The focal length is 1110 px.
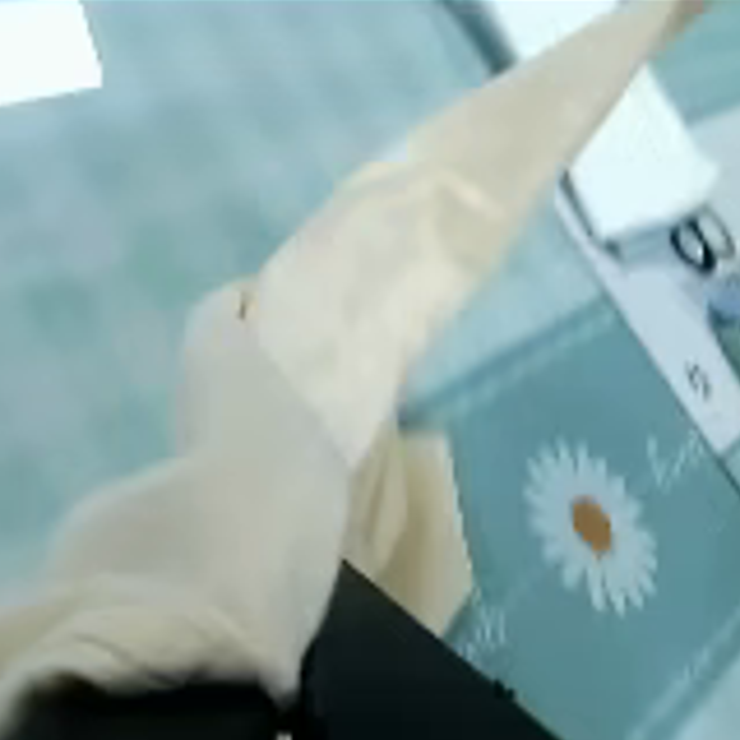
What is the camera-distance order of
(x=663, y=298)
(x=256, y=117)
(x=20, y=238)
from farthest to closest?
(x=663, y=298)
(x=256, y=117)
(x=20, y=238)

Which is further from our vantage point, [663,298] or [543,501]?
[663,298]

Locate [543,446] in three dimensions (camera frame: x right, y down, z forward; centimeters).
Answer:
(12.5, 5.5, 81.2)

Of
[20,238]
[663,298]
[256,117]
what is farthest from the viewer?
[663,298]

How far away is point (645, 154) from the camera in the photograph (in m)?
1.06

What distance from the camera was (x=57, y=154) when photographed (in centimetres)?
64.2

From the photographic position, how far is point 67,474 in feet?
1.84

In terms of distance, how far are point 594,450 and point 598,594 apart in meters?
0.12

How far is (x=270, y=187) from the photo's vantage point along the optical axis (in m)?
0.74

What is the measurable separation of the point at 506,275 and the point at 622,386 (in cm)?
13.0

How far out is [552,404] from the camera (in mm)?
839

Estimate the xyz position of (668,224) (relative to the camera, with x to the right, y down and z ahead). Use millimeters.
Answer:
(277, -135, 1057)

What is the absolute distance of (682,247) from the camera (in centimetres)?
105.7

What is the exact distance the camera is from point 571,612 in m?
0.74

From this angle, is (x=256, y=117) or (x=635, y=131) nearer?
(x=256, y=117)

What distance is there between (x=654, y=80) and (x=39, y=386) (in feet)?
2.69

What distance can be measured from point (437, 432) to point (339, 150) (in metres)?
0.22

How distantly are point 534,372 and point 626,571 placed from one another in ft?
0.52

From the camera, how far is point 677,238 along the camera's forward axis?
1063 millimetres

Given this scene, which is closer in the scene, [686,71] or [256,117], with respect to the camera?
[256,117]

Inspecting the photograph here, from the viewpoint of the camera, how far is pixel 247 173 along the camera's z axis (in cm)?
73.3

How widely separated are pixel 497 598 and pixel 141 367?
0.896ft

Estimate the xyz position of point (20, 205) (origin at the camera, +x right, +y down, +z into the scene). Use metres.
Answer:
(-0.195, -0.092, 0.613)
